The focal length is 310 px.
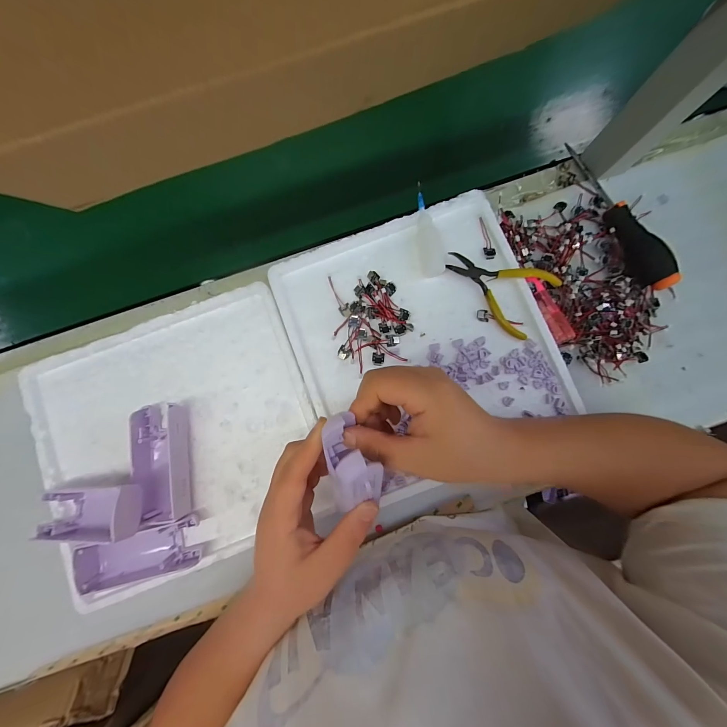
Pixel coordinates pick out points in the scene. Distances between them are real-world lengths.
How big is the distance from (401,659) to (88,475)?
335 millimetres

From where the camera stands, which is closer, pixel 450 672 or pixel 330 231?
pixel 450 672

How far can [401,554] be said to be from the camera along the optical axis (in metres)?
0.245

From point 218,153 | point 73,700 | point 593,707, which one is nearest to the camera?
point 593,707

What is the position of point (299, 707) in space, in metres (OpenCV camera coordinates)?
(-0.038, 0.205, 0.182)

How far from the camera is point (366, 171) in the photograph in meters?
0.372

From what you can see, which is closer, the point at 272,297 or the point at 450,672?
the point at 450,672

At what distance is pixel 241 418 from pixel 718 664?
1.194 feet

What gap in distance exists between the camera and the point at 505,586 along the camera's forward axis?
200 mm

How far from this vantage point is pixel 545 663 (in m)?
0.167

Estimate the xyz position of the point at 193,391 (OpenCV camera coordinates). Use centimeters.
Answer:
(-18.1, 3.0, 32.6)

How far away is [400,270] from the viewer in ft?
1.097

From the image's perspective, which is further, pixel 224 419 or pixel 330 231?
pixel 330 231

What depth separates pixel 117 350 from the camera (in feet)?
1.078

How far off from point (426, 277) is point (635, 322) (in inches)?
9.01

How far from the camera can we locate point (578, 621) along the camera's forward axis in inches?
7.20

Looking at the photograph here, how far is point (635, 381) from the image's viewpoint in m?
0.329

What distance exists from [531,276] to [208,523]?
417mm

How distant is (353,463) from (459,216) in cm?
29.3

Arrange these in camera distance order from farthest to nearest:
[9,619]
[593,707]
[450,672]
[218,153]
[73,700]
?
[9,619], [73,700], [218,153], [450,672], [593,707]

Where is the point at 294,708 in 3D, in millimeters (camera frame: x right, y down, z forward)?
(-41, 207, 183)

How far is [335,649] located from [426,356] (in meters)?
0.244

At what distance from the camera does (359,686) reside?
0.602 feet
